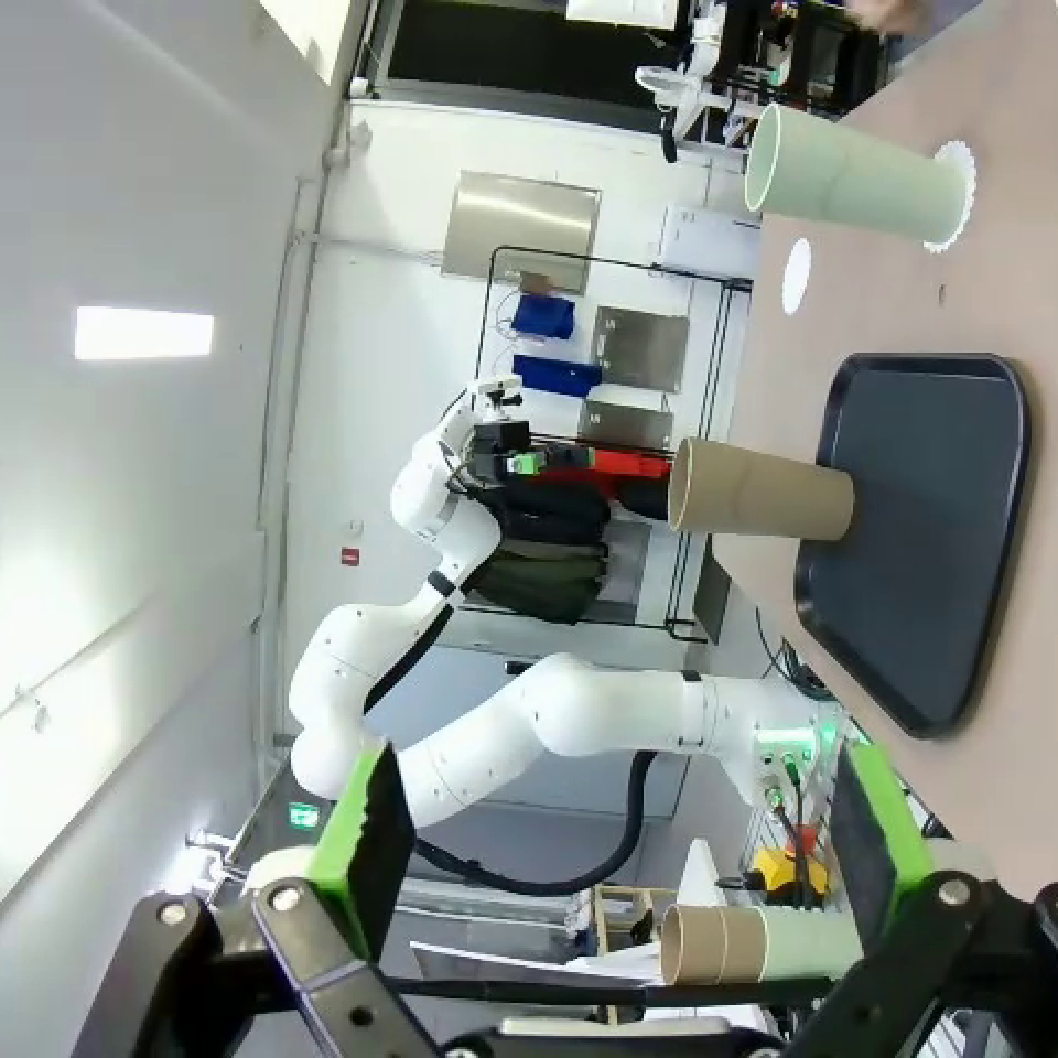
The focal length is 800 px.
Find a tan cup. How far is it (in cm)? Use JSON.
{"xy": [724, 490], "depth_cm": 66.8}
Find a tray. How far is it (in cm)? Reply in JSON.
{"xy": [931, 430], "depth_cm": 56.6}
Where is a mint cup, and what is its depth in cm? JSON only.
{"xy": [812, 166], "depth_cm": 50.3}
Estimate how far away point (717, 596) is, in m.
4.39
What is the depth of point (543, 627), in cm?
440.0
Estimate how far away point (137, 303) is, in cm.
264.0
